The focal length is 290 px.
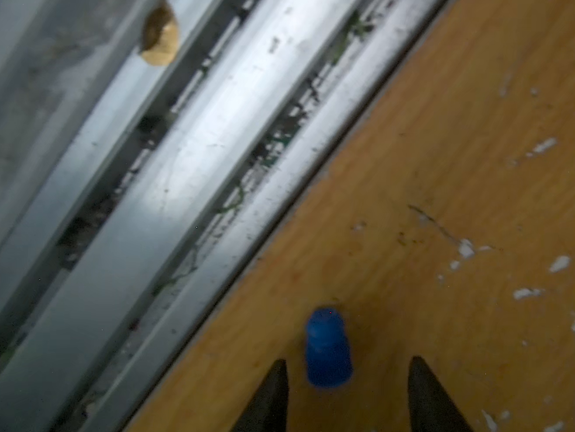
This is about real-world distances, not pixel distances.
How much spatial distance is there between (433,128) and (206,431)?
137 mm

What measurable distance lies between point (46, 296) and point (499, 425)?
0.184 metres

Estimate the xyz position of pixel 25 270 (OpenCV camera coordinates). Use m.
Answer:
(-0.081, 0.016, 0.111)

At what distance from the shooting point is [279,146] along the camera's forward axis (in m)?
0.102

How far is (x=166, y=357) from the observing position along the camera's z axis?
0.116 metres

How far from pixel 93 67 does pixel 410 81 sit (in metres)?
0.097

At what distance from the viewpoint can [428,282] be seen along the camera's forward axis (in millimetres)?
106

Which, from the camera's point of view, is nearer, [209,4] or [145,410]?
[209,4]

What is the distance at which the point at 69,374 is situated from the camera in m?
0.120

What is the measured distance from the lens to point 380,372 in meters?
0.115

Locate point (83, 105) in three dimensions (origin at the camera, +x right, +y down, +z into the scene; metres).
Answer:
(-0.058, -0.030, 0.098)

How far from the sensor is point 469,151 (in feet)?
0.315

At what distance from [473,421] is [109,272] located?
0.508ft

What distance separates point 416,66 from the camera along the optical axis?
0.092 meters

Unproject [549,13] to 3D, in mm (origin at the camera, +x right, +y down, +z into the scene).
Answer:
(91, -66, 85)

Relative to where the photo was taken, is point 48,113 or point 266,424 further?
point 48,113

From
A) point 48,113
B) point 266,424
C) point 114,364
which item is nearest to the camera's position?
point 266,424

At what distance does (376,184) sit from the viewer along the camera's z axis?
0.331 feet

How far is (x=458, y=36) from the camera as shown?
0.089m

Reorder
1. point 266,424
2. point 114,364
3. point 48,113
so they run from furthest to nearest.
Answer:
1. point 114,364
2. point 48,113
3. point 266,424

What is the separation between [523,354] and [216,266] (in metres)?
0.130

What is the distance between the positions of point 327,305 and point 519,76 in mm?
104
